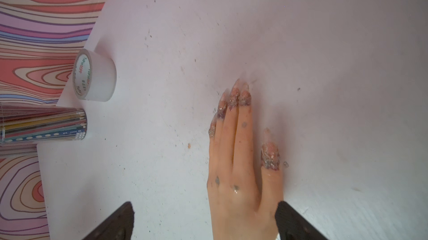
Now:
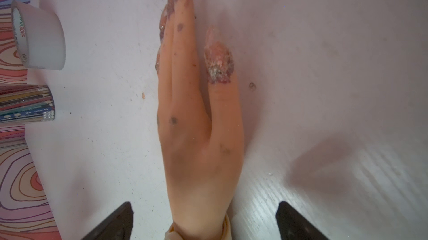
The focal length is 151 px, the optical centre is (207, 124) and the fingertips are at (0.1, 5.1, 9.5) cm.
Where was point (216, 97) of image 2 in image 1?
[268, 178]
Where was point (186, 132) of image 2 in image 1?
[244, 197]
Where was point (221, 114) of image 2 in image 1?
[269, 189]
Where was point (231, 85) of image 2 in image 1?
[279, 172]
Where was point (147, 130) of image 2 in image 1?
[187, 173]
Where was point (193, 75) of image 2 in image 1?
[250, 158]
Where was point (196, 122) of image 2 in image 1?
[249, 190]
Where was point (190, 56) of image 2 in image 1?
[250, 144]
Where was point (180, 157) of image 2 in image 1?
[237, 213]
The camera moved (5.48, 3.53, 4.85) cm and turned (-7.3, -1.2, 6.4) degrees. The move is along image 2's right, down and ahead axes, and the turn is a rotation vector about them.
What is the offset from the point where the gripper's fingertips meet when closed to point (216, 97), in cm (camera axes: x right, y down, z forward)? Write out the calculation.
In image 1: (268, 178)
Lens distortion: small
Corrected for the turn = (268, 178) rotated by (7.3, 1.2, -6.4) degrees = (274, 151)
Shift in x = 274 - 216 = 58 px
Pixels from centre = 274 - 207 = 67 px
Depth = (focal length × move right - pixels from centre × move ahead) / shift = (151 × 5.48 - 67 × 4.85) / 58 = (827.48 - 324.95) / 58 = 502.53 / 58 = 8.7 cm
Right of the camera = (x - centre x) × depth / focal length = (216 - 207) × 8.7 / 151 = 0.5 cm
Down from the camera = (y - centre y) × depth / focal length = (97 - 124) × 8.7 / 151 = -1.6 cm
From the fingertips = (right, down, depth) - fingertips = (0.5, -1.6, 8.7) - (0.1, 5.1, 9.5) = (0.4, -6.7, -0.8) cm
Between the fingers? no
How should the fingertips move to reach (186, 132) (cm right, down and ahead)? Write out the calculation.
In image 1: (244, 197)
Lens distortion: small
Corrected for the turn = (244, 197) rotated by (7.3, 1.2, -6.4) degrees = (252, 170)
Shift in x = 252 - 186 = 66 px
Pixels from centre = 252 - 207 = 45 px
Depth = (focal length × move right - pixels from centre × move ahead) / shift = (151 × 5.48 - 45 × 4.85) / 66 = (827.48 - 218.25) / 66 = 609.23 / 66 = 9.2 cm
Right of the camera = (x - centre x) × depth / focal length = (186 - 207) × 9.2 / 151 = -1.3 cm
Down from the camera = (y - centre y) × depth / focal length = (132 - 124) × 9.2 / 151 = 0.5 cm
From the fingertips = (right, down, depth) - fingertips = (-1.3, 0.5, 9.2) - (0.1, 5.1, 9.5) = (-1.4, -4.6, -0.3) cm
Between the fingers? no
